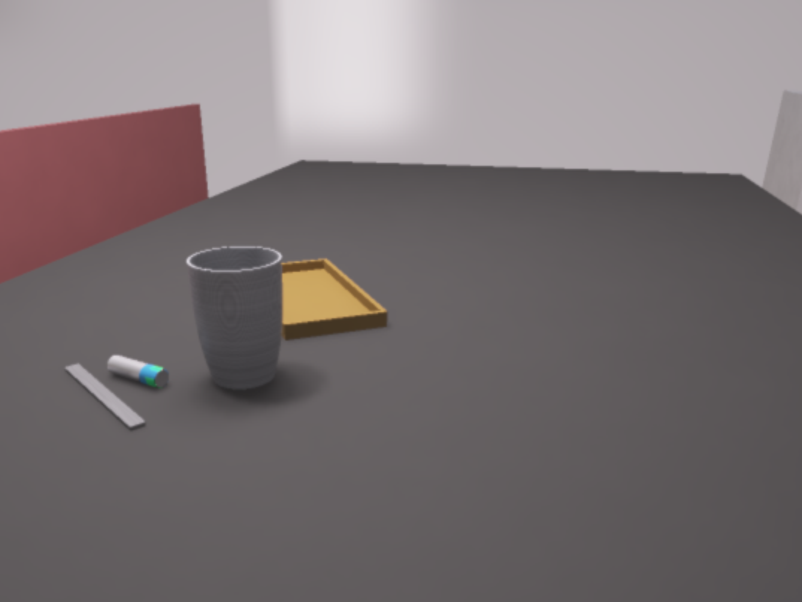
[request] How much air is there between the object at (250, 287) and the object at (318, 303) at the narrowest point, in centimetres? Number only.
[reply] 4.6
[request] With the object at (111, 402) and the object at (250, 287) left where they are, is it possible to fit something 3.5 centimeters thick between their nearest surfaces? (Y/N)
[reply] Y
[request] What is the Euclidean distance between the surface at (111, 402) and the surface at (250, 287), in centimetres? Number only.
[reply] 12.5
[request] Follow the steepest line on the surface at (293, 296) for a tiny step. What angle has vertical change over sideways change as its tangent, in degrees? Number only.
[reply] 0
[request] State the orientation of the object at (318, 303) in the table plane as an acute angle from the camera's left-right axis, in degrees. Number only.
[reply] 67
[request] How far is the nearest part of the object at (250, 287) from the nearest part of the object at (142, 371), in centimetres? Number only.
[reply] 2.8
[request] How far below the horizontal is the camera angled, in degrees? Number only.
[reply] 19
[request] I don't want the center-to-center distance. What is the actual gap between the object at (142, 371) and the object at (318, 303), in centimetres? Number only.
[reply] 11.3
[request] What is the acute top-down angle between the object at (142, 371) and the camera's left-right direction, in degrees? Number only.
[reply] 28
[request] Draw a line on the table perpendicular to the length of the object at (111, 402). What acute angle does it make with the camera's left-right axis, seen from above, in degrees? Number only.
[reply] 43
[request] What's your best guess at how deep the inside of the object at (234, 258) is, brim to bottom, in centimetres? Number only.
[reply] 8.9
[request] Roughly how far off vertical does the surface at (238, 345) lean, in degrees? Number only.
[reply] 7
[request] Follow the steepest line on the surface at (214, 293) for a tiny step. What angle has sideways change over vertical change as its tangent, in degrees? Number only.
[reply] 1
